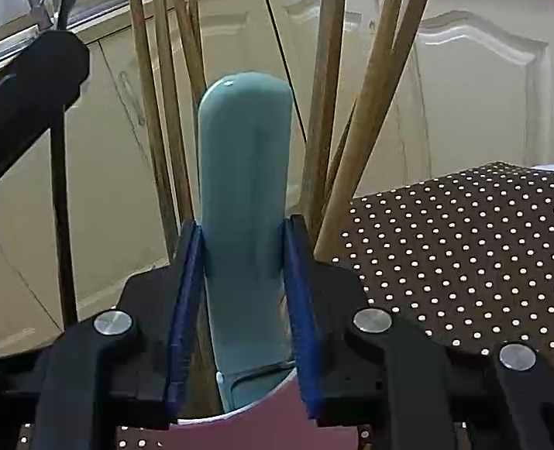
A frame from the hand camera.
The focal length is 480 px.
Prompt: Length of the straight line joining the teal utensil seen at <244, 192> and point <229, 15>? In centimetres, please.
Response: 102.0 centimetres.

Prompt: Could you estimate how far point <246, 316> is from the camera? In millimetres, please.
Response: 133 millimetres.

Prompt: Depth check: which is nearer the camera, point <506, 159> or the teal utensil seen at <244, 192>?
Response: The teal utensil seen at <244, 192>.

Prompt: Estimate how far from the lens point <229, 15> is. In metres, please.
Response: 1.018 metres.

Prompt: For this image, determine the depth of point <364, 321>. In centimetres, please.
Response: 8.8 centimetres.

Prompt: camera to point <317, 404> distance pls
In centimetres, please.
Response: 7.7 centimetres.

